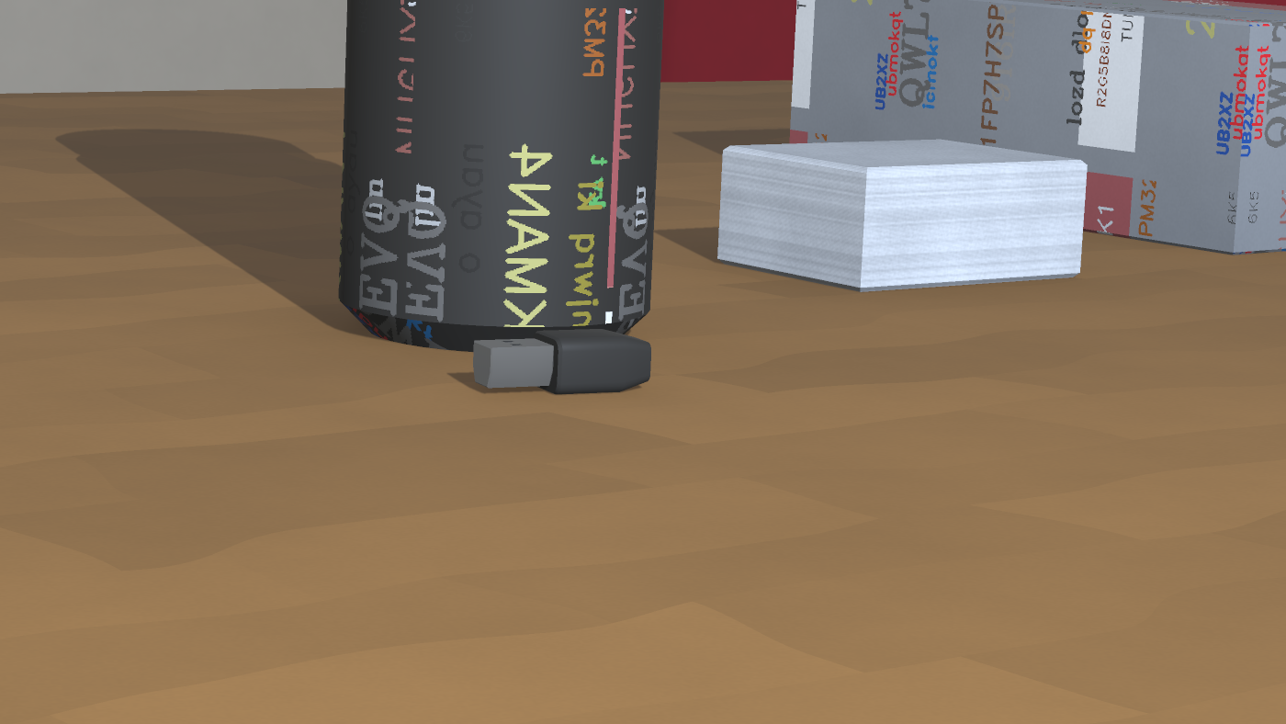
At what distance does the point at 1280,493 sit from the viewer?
0.499 meters

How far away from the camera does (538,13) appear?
584mm

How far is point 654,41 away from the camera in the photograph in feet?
1.984

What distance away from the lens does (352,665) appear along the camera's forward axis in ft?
1.217

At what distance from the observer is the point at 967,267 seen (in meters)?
0.723

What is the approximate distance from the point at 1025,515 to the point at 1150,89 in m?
0.365

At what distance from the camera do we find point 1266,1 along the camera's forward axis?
368.6 centimetres

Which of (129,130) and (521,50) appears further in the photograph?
(129,130)

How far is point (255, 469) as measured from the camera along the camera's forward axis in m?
0.482

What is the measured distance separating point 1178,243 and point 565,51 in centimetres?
27.5

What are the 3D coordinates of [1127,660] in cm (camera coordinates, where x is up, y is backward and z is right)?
(-3.6, -39.0, 5.9)

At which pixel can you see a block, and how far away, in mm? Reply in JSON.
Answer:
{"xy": [901, 213], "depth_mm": 708}

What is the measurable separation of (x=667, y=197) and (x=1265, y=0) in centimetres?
292.2

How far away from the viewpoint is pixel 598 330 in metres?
0.566

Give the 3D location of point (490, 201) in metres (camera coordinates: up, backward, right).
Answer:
(0.030, -0.589, -0.028)

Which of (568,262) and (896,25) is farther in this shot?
(896,25)

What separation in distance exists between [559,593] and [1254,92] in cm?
43.1

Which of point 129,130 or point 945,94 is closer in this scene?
point 945,94
